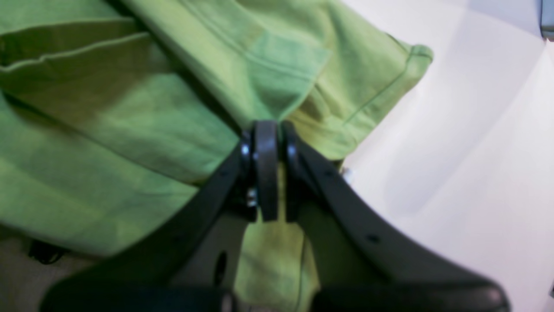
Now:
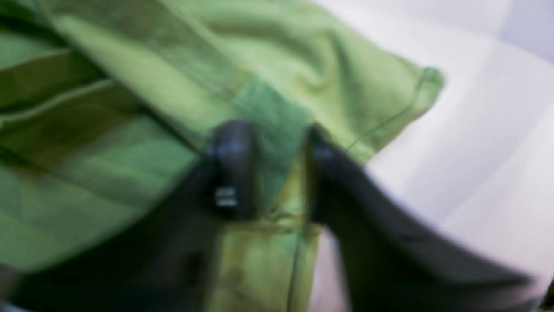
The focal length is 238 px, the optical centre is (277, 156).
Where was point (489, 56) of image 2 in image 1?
[472, 23]
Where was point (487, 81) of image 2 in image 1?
[474, 47]
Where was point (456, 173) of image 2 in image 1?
[456, 138]
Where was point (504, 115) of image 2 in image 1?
[494, 80]
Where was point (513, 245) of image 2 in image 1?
[526, 217]
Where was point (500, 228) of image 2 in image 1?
[509, 198]
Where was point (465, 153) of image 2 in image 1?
[462, 118]
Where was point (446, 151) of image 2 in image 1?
[444, 115]
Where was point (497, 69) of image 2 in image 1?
[481, 35]
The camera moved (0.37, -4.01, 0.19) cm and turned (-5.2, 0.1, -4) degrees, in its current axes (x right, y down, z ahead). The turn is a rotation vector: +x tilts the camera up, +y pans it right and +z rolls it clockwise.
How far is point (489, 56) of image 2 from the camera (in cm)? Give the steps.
Match in image 1: (472, 23)
Lens distortion: small
Without the rotation = (472, 23) rotated by (5.2, -0.1, 4) degrees = (492, 8)
Shift in y = 8 - 56 = -48 px
Pixels from centre = 8 - 156 = -148 px
Depth = (focal length * move down - pixels from centre * move ahead) / shift = (238 * (-4.01) - (-148) * 0.19) / (-48) = (-954.38 - (-28.12)) / (-48) = -926.26 / (-48) = 19.3 cm
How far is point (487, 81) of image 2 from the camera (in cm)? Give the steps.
Match in image 1: (474, 47)
Lens distortion: small
Without the rotation = (474, 47) rotated by (5.2, -0.1, 4) degrees = (490, 35)
Shift in y = 35 - 81 = -46 px
Pixels from centre = 35 - 156 = -121 px
Depth = (focal length * move down - pixels from centre * move ahead) / shift = (238 * (-4.01) - (-121) * 0.19) / (-46) = (-954.38 - (-22.99)) / (-46) = -931.39 / (-46) = 20.2 cm
